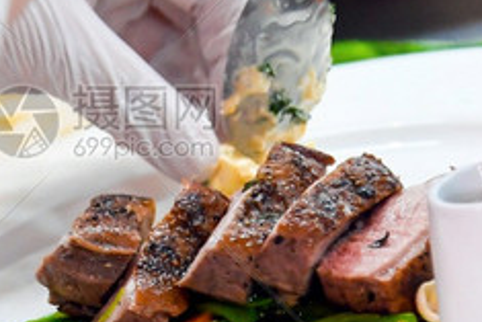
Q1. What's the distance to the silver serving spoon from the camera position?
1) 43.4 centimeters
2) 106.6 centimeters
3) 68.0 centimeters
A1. 3

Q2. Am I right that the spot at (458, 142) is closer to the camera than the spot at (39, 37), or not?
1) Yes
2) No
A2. 2

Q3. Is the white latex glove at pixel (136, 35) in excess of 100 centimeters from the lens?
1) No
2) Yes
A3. 1

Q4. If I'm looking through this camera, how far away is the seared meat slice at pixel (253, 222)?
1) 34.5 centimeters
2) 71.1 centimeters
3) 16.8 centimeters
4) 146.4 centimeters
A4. 2

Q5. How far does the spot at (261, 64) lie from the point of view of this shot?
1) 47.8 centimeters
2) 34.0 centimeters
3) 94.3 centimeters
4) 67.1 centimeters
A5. 4

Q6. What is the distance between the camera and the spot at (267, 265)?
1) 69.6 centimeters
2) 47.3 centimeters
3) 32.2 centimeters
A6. 1

